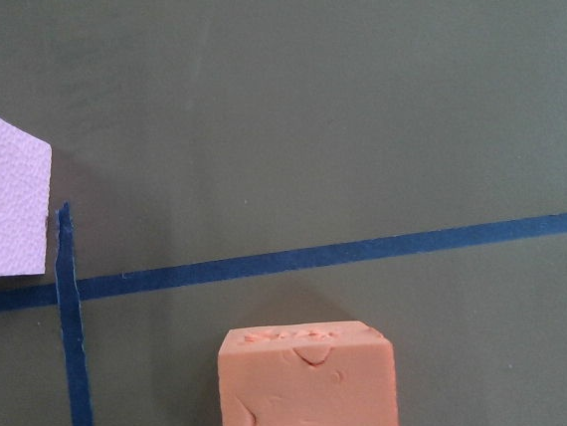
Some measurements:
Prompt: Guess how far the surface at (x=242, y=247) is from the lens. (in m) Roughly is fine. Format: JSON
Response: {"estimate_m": 0.22}

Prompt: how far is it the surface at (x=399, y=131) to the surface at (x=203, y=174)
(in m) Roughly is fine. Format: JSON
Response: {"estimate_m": 0.10}

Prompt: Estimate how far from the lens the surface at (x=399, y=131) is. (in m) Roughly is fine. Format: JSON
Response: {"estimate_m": 0.22}

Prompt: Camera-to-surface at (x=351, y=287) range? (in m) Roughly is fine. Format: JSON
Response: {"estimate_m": 0.22}

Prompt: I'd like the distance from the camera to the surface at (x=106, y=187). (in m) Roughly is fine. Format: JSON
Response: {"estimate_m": 0.22}

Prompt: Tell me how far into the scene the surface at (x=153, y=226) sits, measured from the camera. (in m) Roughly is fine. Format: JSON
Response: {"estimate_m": 0.21}

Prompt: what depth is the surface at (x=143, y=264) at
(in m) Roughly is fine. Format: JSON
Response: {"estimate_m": 0.21}

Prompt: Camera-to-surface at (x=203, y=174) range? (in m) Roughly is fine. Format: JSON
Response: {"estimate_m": 0.22}

